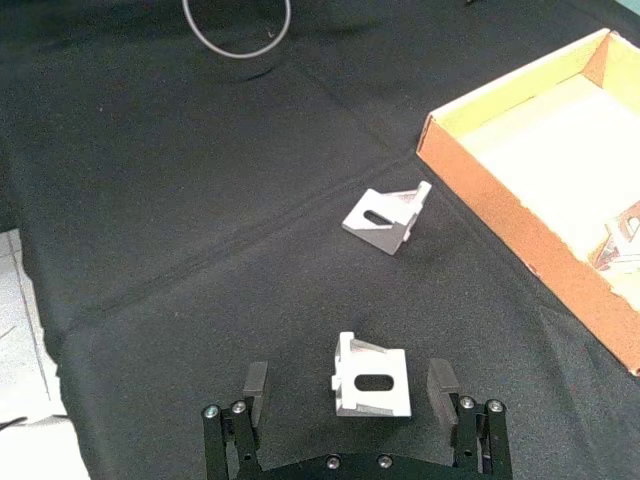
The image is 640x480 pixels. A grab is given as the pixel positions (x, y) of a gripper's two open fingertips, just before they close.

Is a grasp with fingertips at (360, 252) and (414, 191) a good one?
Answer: Yes

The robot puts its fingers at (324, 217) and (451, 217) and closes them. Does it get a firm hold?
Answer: Yes

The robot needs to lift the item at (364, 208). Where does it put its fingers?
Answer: [[354, 193], [430, 257]]

